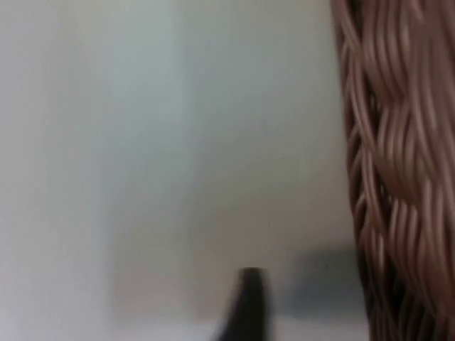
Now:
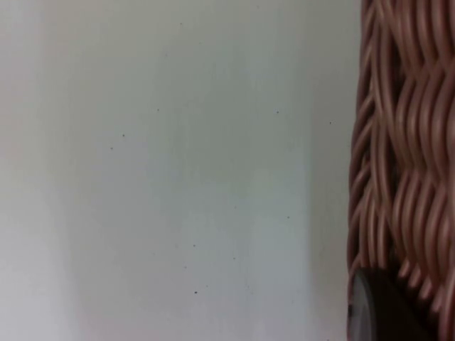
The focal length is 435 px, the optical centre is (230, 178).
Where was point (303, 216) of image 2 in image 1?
out of view
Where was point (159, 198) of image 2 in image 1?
out of view
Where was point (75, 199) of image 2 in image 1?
out of view
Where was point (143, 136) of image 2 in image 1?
out of view
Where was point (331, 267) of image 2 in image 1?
out of view
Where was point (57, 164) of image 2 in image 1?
out of view
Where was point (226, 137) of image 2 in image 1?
out of view
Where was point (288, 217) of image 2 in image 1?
out of view
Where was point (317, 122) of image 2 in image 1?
out of view
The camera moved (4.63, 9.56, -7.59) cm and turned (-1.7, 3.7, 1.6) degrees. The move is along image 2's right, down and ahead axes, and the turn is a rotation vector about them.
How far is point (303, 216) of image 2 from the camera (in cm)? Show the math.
Match in image 1: out of view, so can't triangulate
Depth by eye ≈ 25.8 cm
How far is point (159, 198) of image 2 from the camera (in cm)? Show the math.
Match in image 1: out of view, so can't triangulate
Depth by eye ≈ 22.5 cm
